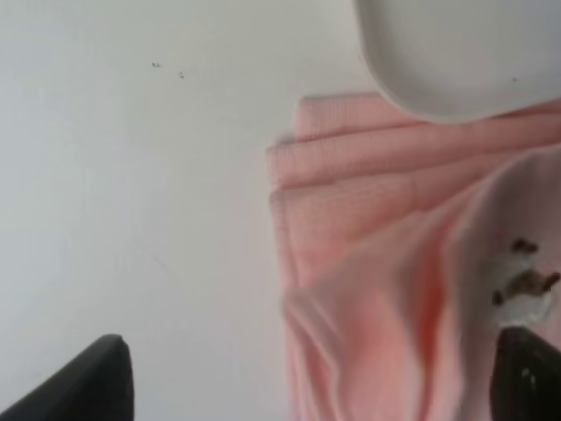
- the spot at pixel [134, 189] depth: 8.1 in.
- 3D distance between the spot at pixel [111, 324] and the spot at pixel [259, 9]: 5.2 in.
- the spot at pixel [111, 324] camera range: 8.7 in.
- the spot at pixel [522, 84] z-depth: 7.8 in.
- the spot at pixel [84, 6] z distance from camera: 7.3 in.
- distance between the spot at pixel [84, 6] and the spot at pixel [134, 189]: 2.5 in.
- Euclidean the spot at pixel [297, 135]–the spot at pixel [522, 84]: 3.2 in.
